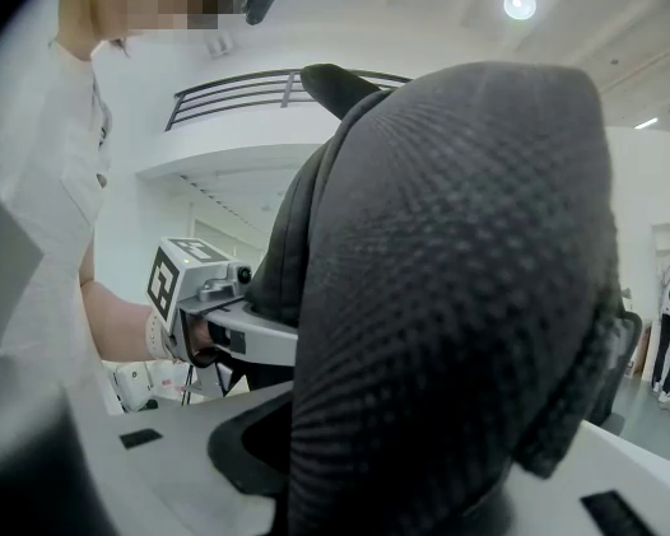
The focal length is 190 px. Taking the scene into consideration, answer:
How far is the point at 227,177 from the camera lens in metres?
2.42

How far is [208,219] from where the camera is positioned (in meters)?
3.04

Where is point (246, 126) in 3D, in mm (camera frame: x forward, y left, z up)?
(1544, 862, 1316)

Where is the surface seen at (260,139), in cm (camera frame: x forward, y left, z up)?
(155.2, 70.0, 115.7)

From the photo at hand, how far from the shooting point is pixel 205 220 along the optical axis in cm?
300.3

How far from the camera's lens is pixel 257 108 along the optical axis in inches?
66.47

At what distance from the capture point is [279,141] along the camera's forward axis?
61.34 inches

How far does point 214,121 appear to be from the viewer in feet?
5.06

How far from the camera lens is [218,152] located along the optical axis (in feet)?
5.25

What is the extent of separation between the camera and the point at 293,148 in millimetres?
1634

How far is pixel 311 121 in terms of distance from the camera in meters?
1.56
